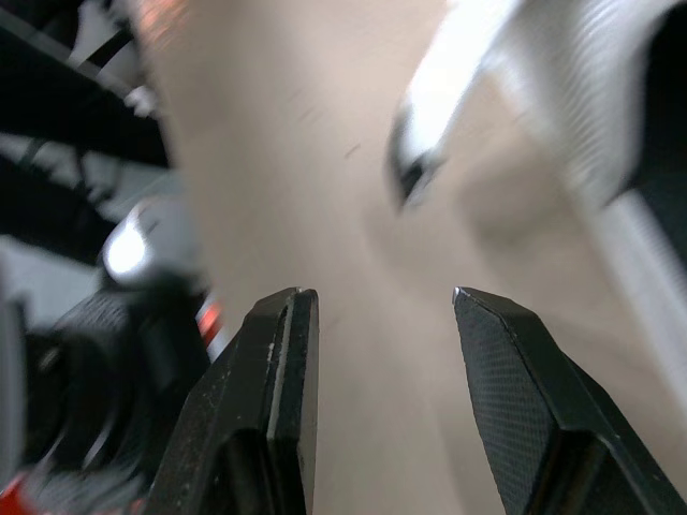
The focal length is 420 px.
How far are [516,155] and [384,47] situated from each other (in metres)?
0.076

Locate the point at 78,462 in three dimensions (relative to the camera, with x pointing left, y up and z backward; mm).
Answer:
(130, -101, -204)

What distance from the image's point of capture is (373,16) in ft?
0.583

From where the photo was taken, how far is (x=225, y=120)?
0.188 meters

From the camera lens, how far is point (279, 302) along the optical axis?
0.080m

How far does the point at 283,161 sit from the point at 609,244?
0.378 feet

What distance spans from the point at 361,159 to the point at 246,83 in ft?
0.255

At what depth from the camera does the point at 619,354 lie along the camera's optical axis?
0.102 meters

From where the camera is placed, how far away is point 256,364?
0.064m

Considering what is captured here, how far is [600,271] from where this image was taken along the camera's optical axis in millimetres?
110

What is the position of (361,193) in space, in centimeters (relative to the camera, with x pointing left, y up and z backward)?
(-0.6, 2.3, -14.7)

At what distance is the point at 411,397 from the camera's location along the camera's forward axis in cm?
11.5

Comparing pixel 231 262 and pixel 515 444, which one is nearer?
pixel 515 444

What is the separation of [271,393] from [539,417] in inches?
1.54

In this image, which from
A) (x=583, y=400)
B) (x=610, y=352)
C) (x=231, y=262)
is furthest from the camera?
(x=231, y=262)

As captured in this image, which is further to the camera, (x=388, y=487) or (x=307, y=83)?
(x=307, y=83)

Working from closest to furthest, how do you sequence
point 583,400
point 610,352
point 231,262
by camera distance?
point 583,400 → point 610,352 → point 231,262

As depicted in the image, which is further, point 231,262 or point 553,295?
point 231,262

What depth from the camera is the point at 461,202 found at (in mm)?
131

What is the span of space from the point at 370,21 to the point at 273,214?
0.094 metres

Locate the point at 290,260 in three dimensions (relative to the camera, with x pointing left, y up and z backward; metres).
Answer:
(0.019, -0.001, -0.148)

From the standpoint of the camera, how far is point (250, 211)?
164mm

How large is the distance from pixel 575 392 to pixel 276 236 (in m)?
0.114
